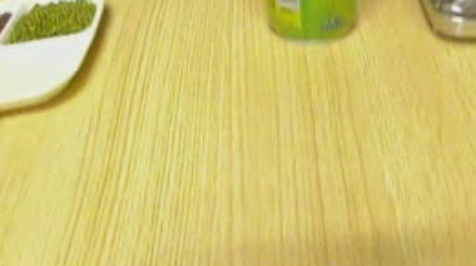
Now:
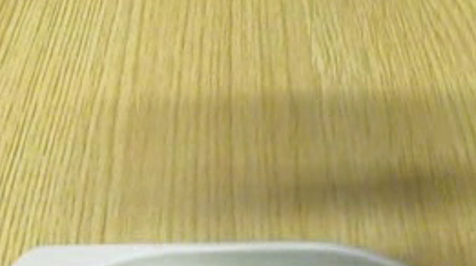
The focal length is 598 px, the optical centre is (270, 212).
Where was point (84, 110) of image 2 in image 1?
[204, 229]
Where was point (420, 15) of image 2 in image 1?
[469, 138]
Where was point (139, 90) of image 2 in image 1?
[248, 212]
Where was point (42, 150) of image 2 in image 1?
[173, 263]
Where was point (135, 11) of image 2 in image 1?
[235, 142]
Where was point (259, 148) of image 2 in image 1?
[350, 260]
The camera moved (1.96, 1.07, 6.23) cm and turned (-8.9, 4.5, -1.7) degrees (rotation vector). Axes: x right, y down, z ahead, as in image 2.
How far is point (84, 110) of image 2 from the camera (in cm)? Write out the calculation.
In image 1: (204, 229)
Lens distortion: too large to triangulate
Depth by eye ≈ 23.7 cm
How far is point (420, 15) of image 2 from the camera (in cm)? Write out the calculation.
In image 1: (469, 138)
Lens distortion: too large to triangulate
Depth by eye ≈ 26.7 cm
